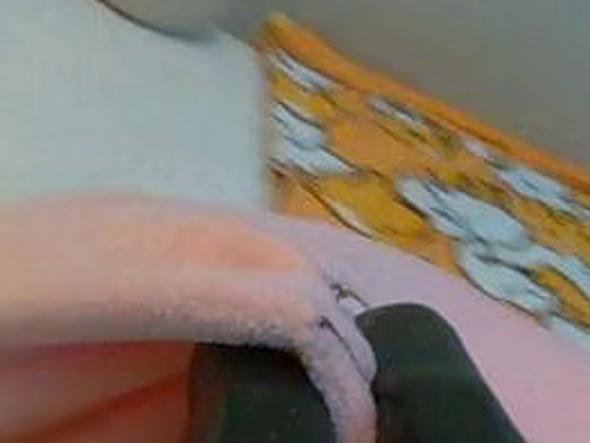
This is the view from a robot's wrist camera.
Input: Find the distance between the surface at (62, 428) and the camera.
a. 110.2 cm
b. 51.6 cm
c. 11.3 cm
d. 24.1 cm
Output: c.
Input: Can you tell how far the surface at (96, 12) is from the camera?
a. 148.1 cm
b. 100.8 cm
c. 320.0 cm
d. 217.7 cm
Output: b.
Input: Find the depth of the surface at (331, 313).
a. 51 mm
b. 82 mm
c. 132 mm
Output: b.
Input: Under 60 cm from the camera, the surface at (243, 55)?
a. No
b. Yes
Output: a.
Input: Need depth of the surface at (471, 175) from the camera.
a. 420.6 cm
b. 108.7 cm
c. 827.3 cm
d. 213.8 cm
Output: b.
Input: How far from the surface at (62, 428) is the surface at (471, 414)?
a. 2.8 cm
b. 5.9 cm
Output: b.
